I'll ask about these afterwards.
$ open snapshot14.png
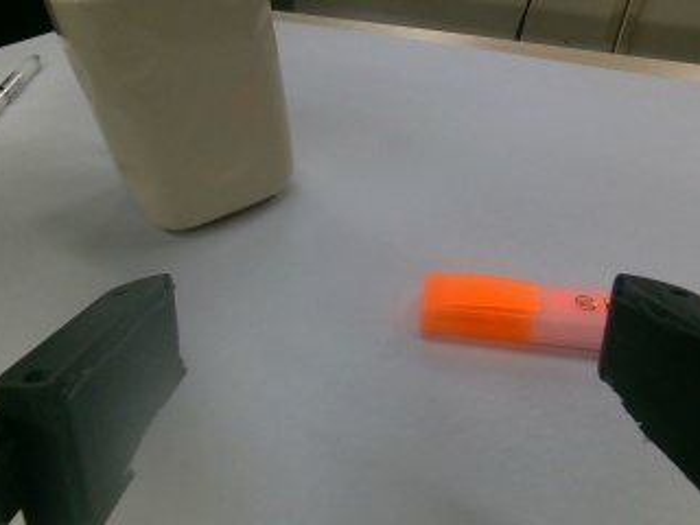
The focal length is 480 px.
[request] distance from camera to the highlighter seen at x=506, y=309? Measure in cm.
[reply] around 16.8 cm
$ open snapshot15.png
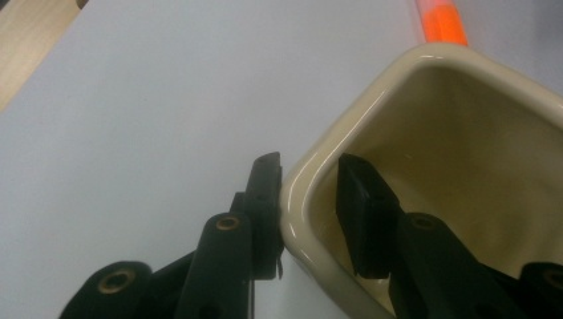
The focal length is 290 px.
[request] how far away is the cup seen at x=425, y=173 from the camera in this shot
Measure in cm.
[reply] around 11.9 cm
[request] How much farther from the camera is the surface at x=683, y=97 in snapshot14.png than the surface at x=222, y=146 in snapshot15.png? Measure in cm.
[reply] 12.5 cm
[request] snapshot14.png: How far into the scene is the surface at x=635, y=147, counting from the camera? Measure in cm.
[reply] around 27.4 cm
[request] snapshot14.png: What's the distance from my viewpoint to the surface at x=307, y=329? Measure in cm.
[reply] around 18.3 cm
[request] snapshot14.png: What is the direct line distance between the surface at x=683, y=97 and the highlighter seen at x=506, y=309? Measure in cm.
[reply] around 26.0 cm
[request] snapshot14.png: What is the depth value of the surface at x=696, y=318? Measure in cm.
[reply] around 7.5 cm
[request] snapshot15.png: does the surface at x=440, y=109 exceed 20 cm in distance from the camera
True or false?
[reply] false
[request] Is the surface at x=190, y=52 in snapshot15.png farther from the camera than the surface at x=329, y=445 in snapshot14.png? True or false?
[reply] true
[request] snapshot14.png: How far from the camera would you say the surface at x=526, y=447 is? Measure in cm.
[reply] around 14.5 cm
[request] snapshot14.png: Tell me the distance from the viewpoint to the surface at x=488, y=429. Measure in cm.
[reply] around 14.9 cm
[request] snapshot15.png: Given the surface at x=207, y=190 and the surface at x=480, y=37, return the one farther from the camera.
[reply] the surface at x=480, y=37
